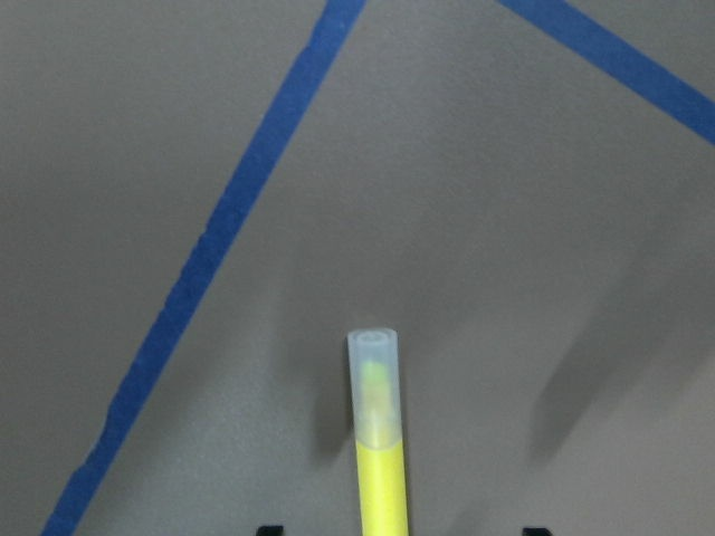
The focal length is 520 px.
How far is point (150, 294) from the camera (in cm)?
17.0
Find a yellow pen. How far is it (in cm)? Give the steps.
Position in the image: (380, 475)
Endpoints: (355, 434), (403, 431)
Size in the image = sqrt((403 - 355)^2 + (434 - 431)^2) = 48 px
Physical size: about 1.6 cm
Distance from the camera = focal length * physical size / size in the image = 520 * 1.6 / 48 = 17.3 cm
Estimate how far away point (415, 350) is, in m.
0.173
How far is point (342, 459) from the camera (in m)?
0.181
